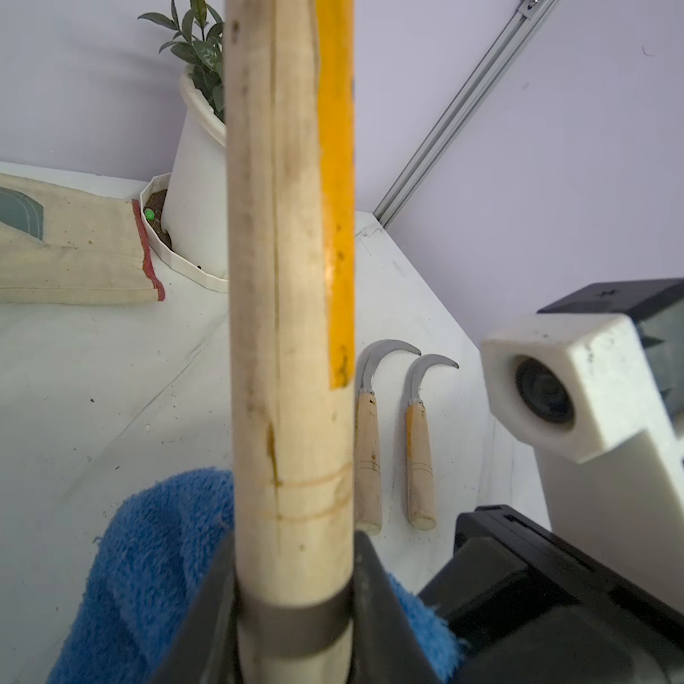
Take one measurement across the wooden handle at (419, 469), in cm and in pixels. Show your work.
Actual size ≈ 12.8 cm
Edges: (417, 402), (422, 529)
Size in the image = √((422 − 417)² + (529 − 402)²) = 127 px
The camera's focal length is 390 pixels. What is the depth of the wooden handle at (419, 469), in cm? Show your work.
Depth = focal length × actual size / size in the image = 390 × 12.8 / 127 = 39.3 cm
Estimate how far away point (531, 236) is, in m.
0.622
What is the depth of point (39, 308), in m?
0.287
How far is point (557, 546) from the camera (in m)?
0.129
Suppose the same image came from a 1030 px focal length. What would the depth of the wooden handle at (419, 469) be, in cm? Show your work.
Depth = focal length × actual size / size in the image = 1030 × 12.8 / 127 = 103.8 cm
